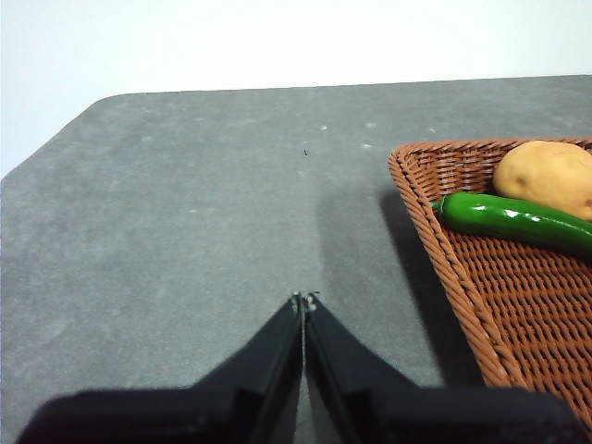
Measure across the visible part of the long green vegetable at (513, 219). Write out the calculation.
Actual size: about 3.0 cm
Edges: (509, 239), (518, 200)
Apparent size = sqrt((518 - 509)^2 + (239 - 200)^2) = 40 px
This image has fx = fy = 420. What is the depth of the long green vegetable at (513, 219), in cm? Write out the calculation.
Depth = focal length * actual size / apparent size = 420 * 3.0 / 40 = 31.5 cm
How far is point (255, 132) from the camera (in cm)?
56.6
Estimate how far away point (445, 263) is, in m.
0.232
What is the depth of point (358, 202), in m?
0.411
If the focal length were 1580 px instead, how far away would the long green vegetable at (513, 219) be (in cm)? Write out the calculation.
Depth = focal length * actual size / apparent size = 1580 * 3.0 / 40 = 118.5 cm
